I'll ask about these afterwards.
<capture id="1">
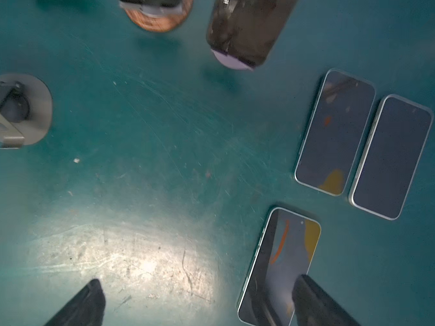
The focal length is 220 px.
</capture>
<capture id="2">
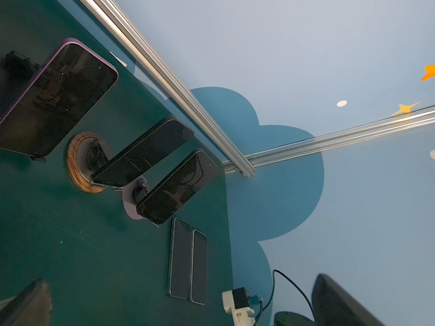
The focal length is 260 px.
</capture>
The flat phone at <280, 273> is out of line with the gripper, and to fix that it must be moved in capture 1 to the left.
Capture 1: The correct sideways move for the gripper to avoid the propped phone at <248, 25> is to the left.
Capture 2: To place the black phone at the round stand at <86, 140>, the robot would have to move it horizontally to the left in the image.
